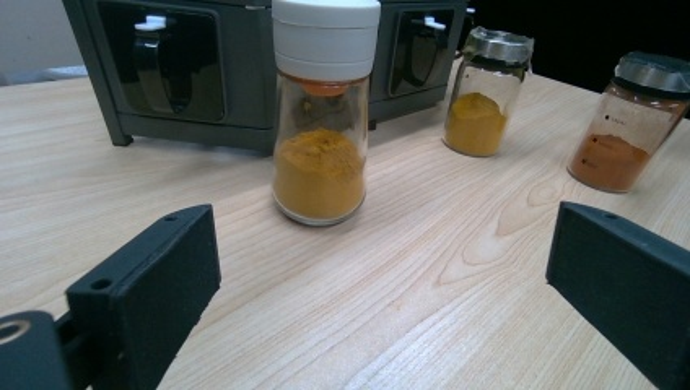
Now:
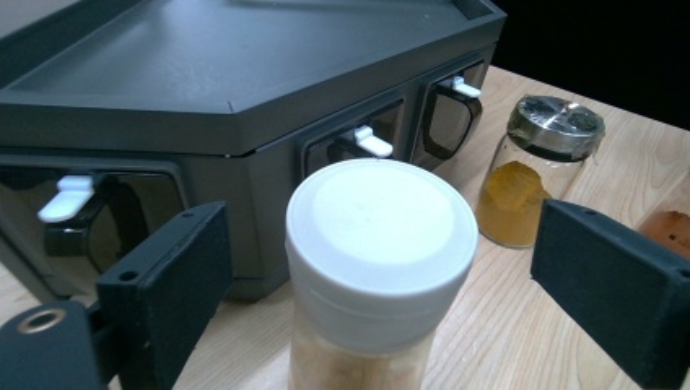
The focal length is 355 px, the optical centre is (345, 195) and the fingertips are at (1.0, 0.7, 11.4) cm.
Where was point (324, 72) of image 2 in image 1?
out of view
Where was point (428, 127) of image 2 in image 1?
[409, 67]
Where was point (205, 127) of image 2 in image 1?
out of view
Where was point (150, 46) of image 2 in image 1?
out of view
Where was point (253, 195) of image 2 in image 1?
[261, 43]
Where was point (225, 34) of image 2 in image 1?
out of view
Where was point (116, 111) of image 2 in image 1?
out of view
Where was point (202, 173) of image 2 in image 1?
[230, 20]
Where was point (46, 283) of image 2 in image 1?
[119, 121]
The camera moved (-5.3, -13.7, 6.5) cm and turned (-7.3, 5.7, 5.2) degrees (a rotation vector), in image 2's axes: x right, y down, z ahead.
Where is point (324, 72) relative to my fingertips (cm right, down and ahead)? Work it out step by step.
Same point in image 1: out of view, so can't triangulate
Depth ≈ 17.4 cm
Right of the camera = (x − centre x) × depth / focal length = (324 − 345) × 17.4 / 355 = -1.0 cm
Down from the camera = (y − centre y) × depth / focal length = (72 − 195) × 17.4 / 355 = -6.0 cm
From the fingertips = (right, down, depth) − fingertips = (-1.0, -6.0, 17.4) − (1.0, 0.7, 11.4) = (-2.0, -6.7, 6.0) cm
Between the fingers? no
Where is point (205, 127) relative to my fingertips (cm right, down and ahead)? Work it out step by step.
Same point in image 1: out of view, so can't triangulate
Depth ≈ 14.4 cm
Right of the camera = (x − centre x) × depth / focal length = (205 − 345) × 14.4 / 355 = -5.7 cm
Down from the camera = (y − centre y) × depth / focal length = (127 − 195) × 14.4 / 355 = -2.8 cm
From the fingertips = (right, down, depth) − fingertips = (-5.7, -2.8, 14.4) − (1.0, 0.7, 11.4) = (-6.7, -3.5, 3.0) cm
Between the fingers? no
